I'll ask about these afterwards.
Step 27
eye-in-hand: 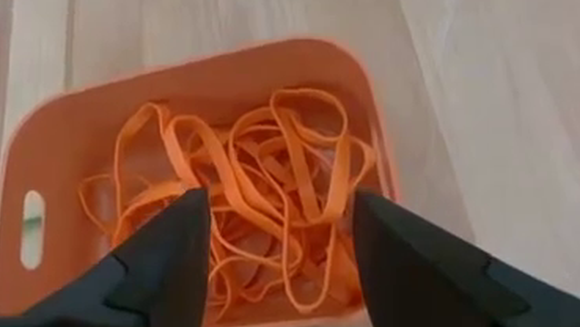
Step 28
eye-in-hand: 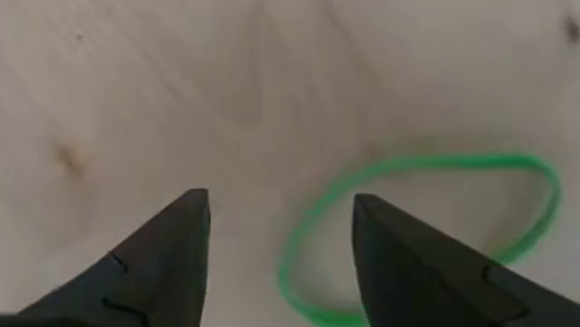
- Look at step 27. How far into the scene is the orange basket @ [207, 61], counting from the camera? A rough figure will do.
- Roughly 20 centimetres.
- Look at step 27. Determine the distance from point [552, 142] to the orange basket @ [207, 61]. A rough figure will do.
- ~14 centimetres
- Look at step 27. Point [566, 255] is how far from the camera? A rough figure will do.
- The camera is 21 centimetres from point [566, 255].
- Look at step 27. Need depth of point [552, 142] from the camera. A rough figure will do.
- That's 22 centimetres.
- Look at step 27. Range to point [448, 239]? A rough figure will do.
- Maybe 9 centimetres.
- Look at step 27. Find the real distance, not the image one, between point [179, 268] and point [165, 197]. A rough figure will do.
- roughly 13 centimetres
